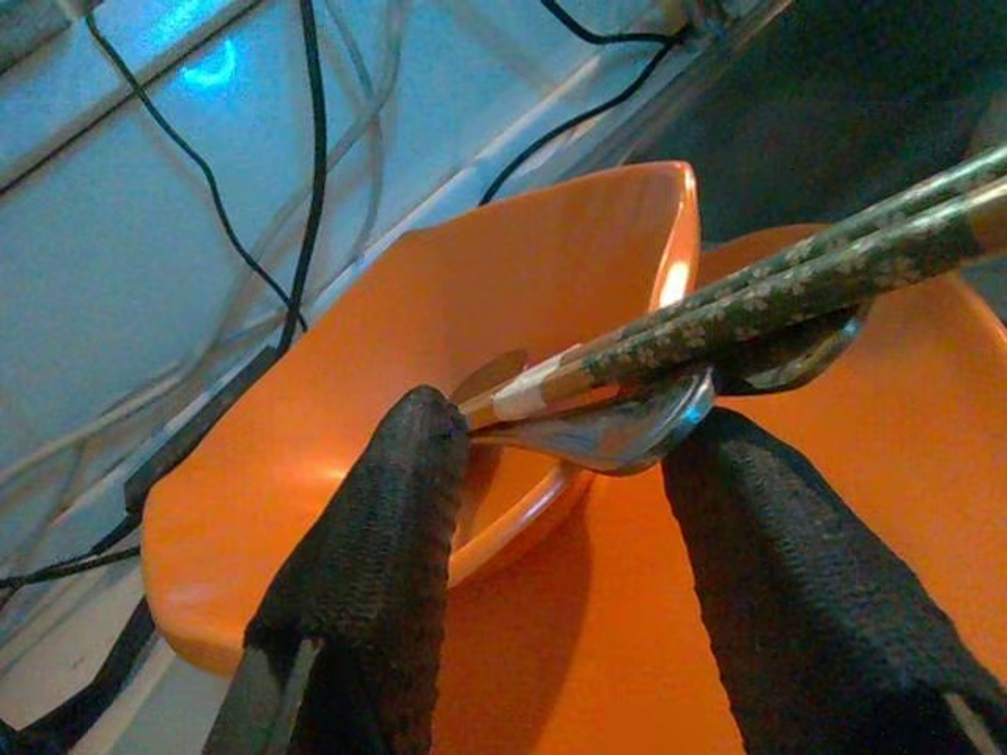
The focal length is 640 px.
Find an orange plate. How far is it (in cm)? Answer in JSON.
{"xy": [375, 345], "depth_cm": 26.0}
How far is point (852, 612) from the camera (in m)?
0.058
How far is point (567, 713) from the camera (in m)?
0.147
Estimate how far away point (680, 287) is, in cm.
15.5
